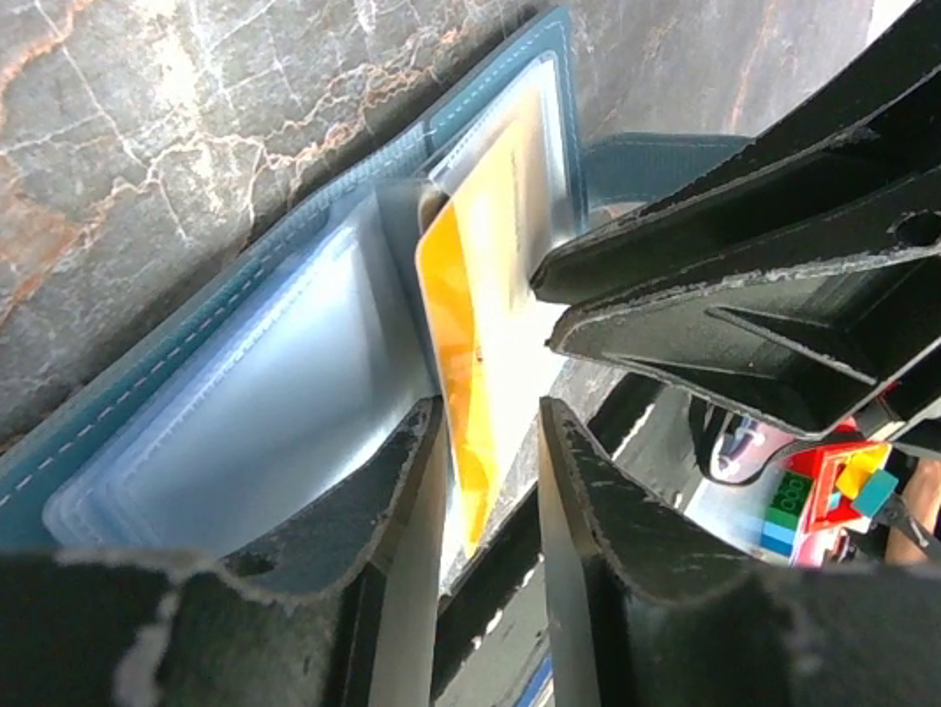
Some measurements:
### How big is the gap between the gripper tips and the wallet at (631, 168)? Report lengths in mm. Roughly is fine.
98

